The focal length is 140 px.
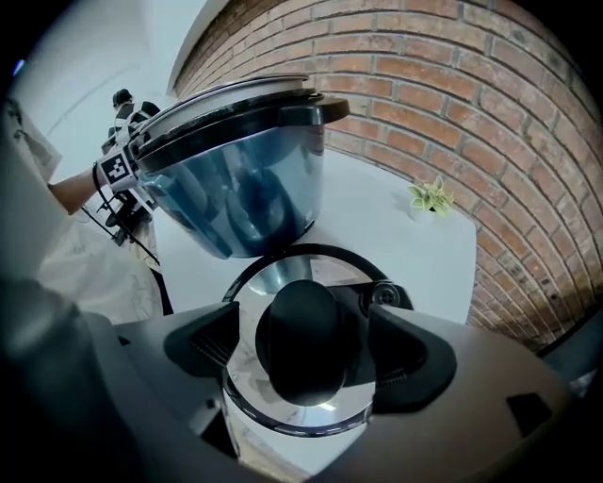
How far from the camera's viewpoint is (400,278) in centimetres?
18.7

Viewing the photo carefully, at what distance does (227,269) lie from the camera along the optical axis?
23.1 cm

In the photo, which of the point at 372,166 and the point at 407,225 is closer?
the point at 407,225

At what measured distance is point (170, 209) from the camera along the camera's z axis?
0.121 m

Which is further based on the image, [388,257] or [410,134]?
[410,134]

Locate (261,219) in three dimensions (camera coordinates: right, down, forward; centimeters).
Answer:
(-4.5, -2.0, 16.0)

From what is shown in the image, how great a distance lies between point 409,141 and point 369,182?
0.154m

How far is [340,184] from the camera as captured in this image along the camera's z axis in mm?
328

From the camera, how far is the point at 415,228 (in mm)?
238

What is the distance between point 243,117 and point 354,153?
42.7 centimetres

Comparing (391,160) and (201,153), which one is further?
(391,160)

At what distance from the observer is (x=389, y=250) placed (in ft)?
0.710

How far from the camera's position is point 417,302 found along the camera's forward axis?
165mm

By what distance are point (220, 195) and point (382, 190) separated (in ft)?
1.112

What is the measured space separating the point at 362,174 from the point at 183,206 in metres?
0.394

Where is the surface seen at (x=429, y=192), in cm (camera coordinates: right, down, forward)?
(21.7, -7.4, 18.8)

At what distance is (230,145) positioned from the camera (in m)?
0.090
